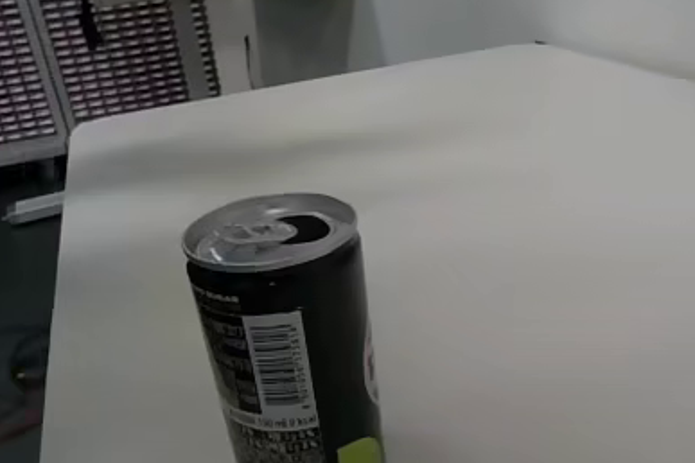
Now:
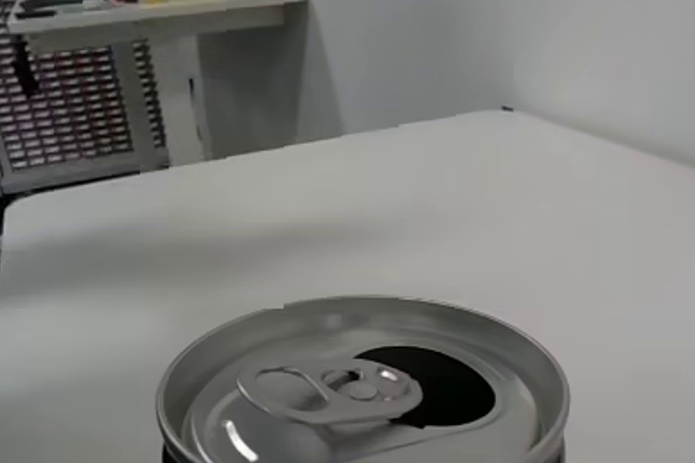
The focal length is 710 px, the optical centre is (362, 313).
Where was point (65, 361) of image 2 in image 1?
[121, 234]
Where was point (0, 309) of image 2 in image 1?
[67, 200]
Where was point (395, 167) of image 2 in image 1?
[425, 91]
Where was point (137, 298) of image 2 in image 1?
[183, 191]
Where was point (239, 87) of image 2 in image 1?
[292, 41]
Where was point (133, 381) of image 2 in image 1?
[177, 245]
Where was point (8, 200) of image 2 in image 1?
hidden
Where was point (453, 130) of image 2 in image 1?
[484, 60]
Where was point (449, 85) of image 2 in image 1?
[487, 24]
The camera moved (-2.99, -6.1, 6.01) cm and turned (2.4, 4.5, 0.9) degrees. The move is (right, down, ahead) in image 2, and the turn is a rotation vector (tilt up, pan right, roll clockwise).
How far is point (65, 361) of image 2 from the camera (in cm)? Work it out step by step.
In image 1: (121, 234)
Lens distortion: small
Corrected for the turn = (121, 234) rotated by (-2.4, -4.5, -0.9) degrees = (57, 266)
Disparity in y = 266 - 361 = -95 px
Pixels from centre = 266 - 313 = -47 px
Depth = (focal length * move down - pixels from centre * move ahead) / disparity = (710 * (-6.1) - (-47) * 6.01) / (-95) = (-4331 - (-282.47)) / (-95) = -4048.53 / (-95) = 42.6 cm
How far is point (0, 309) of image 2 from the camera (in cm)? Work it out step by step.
In image 1: (67, 200)
Lens distortion: small
Corrected for the turn = (67, 200) rotated by (-2.4, -4.5, -0.9) degrees = (0, 232)
Disparity in y = 232 - 309 = -77 px
Pixels from centre = 232 - 313 = -81 px
Depth = (focal length * move down - pixels from centre * move ahead) / disparity = (710 * (-6.1) - (-81) * 6.01) / (-77) = (-4331 - (-486.81)) / (-77) = -3844.19 / (-77) = 49.9 cm
